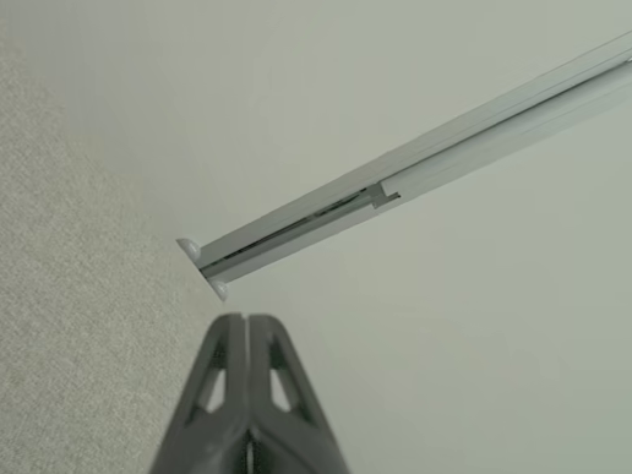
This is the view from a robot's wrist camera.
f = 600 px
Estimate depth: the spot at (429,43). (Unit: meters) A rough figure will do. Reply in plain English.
Measured from the camera, the spot at (429,43) is 0.69 meters away.

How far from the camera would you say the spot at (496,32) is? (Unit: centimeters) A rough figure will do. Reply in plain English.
Looking through the camera, the spot at (496,32) is about 68 centimeters away.

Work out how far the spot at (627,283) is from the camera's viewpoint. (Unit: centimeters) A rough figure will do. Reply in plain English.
Looking through the camera, the spot at (627,283) is about 84 centimeters away.

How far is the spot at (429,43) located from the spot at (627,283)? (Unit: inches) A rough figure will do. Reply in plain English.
A straight line from the spot at (429,43) to the spot at (627,283) would be 17 inches long.

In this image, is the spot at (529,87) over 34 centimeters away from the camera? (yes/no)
yes

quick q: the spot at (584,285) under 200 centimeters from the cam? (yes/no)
yes

